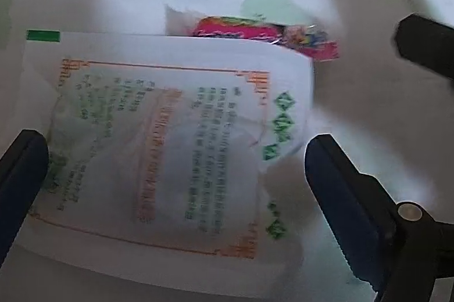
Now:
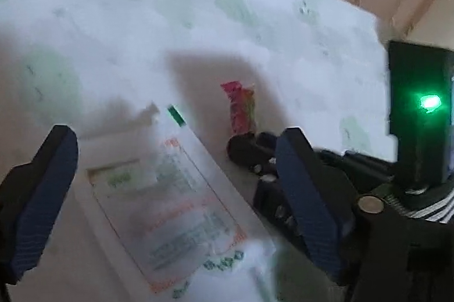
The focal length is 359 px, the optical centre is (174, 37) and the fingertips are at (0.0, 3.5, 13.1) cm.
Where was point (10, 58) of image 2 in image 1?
out of view
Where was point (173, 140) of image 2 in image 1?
[151, 27]
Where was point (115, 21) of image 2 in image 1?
out of view
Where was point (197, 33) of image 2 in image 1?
out of view
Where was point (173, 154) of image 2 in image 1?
[153, 44]
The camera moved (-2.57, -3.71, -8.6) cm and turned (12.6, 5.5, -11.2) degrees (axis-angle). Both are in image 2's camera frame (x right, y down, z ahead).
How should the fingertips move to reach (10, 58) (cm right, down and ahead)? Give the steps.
Same point in image 1: out of view, so can't triangulate
Estimated depth ≈ 23.5 cm
Right of the camera ≈ -11.6 cm
Down from the camera ≈ 1.5 cm
Offset = (right, down, depth) - fingertips = (-11.6, 1.5, 23.5) - (0.0, 3.5, 13.1) = (-11.6, -2.0, 10.4) cm
Would closing now pinch that exact spot? no
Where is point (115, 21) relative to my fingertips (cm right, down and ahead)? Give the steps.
Same point in image 1: out of view, so can't triangulate
Estimated depth ≈ 30.7 cm
Right of the camera = (x - centre x) × depth / focal length = (115 - 174) × 30.7 / 359 = -5.0 cm
Down from the camera = (y - centre y) × depth / focal length = (21 - 37) × 30.7 / 359 = -1.4 cm
Offset = (right, down, depth) - fingertips = (-5.0, -1.4, 30.7) - (0.0, 3.5, 13.1) = (-5.0, -4.9, 17.6) cm
Would closing now pinch that exact spot? no
